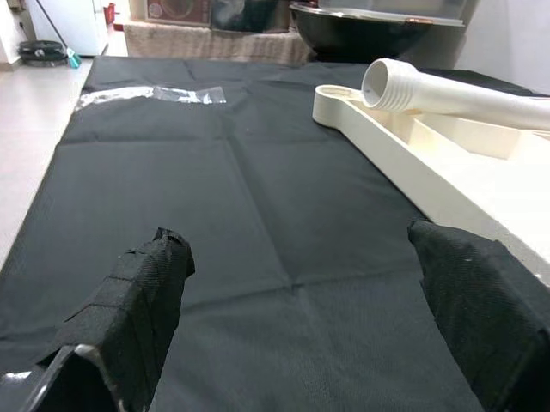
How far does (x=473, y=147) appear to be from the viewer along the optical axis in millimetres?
358

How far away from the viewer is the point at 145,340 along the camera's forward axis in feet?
0.23

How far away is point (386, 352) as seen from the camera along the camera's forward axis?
15.6 cm

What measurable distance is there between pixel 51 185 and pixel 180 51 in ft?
2.73

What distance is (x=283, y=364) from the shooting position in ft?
0.48

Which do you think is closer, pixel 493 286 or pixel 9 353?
pixel 493 286

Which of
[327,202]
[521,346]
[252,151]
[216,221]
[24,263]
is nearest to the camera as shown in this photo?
[521,346]

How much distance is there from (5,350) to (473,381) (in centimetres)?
16.8

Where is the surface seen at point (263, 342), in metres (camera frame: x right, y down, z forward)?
(-0.006, 0.061, 0.154)

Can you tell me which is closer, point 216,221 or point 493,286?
point 493,286

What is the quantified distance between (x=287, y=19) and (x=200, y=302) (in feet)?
3.56

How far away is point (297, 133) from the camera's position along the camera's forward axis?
354 millimetres

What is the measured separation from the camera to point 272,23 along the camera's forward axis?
1024mm

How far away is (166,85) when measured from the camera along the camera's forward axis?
43.8 centimetres

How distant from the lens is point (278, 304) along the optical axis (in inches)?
6.79

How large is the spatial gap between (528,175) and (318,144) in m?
0.19

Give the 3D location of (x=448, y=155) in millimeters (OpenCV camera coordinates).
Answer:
(145, -43, 293)

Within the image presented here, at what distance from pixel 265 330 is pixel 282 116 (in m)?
0.28

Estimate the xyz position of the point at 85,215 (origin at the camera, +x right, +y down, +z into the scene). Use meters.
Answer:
(-0.119, 0.006, 0.215)

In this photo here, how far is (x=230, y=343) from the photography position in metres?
0.15

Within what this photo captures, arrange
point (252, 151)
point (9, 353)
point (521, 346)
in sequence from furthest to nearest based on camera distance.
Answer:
point (252, 151)
point (9, 353)
point (521, 346)

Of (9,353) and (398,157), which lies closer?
(9,353)

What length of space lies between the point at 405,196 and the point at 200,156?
6.66 inches
